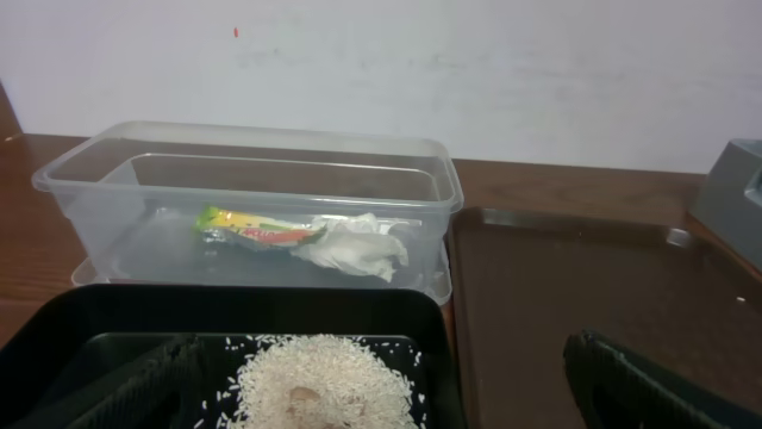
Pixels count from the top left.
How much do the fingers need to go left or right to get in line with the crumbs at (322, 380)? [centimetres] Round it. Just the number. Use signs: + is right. -4
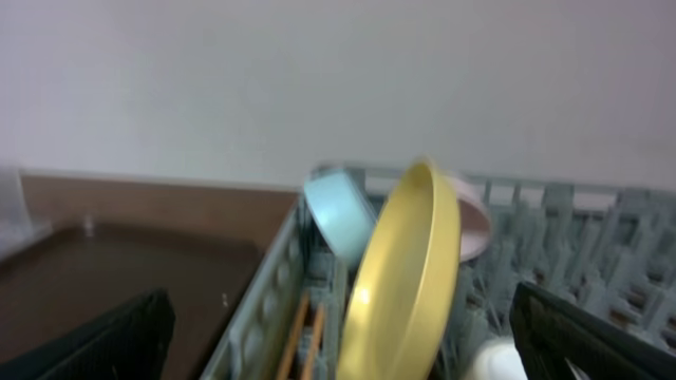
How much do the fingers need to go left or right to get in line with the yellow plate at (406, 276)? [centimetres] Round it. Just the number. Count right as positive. 6
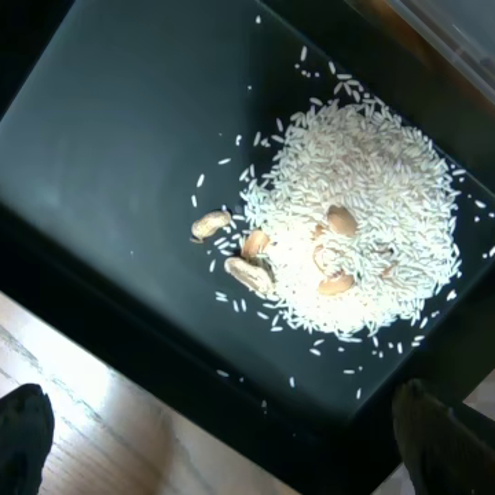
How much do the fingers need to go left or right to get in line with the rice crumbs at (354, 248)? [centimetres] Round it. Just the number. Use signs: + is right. 7
